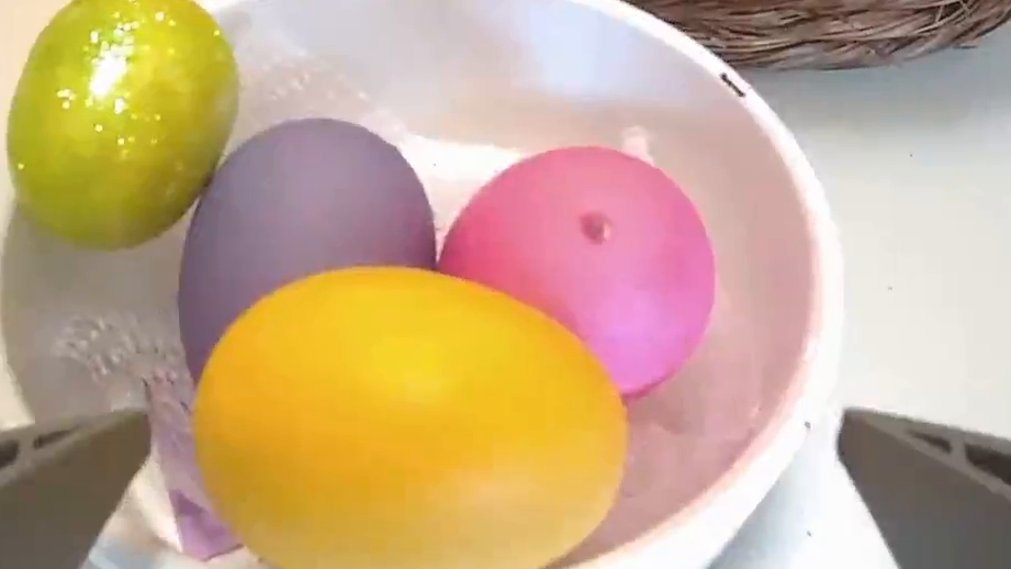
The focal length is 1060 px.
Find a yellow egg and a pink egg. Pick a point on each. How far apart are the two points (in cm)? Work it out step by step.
Yellow egg: at (400, 432), depth ≈ 12.1 cm
Pink egg: at (585, 235), depth ≈ 15.2 cm
Gap in the image plane ≈ 3.1 cm
Depth gap = 15.2 − 12.1 = 3.1 cm
Total distance = √(gap in the image plane² + depth gap²) = √(3.1² + 3.1²) = 4.4 cm
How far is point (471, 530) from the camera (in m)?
0.122
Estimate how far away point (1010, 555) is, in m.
0.082
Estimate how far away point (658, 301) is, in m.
0.150
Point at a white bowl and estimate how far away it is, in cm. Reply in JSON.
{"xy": [478, 68], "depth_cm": 22.7}
